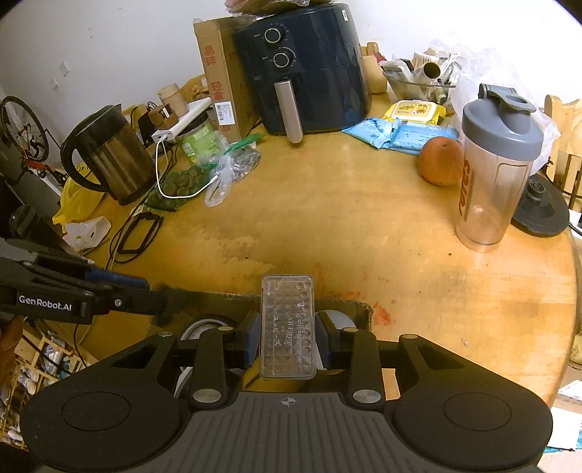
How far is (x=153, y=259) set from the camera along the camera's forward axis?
46.5 cm

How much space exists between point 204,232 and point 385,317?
1.085ft

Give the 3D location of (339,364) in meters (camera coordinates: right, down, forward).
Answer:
(0.019, 0.041, 0.094)

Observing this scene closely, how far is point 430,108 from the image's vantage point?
1.449 ft

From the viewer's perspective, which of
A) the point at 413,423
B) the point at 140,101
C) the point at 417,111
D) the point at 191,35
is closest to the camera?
the point at 413,423

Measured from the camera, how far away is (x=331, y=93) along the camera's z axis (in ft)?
1.587

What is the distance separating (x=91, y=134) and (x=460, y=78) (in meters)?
0.790

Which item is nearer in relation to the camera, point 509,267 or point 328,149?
point 509,267

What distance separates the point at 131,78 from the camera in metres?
0.928

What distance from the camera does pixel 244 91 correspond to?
0.570m

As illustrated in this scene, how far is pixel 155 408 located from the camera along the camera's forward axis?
0.048 meters

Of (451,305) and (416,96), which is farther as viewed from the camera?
(416,96)

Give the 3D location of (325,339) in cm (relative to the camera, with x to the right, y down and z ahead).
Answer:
(1.5, 3.5, 10.5)

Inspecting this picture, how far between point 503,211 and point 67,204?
1001 millimetres

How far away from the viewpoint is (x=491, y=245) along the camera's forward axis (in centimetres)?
27.6

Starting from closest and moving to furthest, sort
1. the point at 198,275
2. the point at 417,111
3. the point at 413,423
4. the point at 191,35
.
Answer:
the point at 413,423 < the point at 198,275 < the point at 417,111 < the point at 191,35

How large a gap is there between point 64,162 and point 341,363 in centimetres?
75.4

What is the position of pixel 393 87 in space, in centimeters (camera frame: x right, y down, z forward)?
(24.3, -38.2, 51.4)

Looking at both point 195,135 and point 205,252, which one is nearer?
point 205,252

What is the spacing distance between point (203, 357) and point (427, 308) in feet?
0.894

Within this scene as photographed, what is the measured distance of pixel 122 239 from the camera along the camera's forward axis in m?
0.536

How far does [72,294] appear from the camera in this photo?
116 millimetres

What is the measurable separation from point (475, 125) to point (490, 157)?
0.110 ft
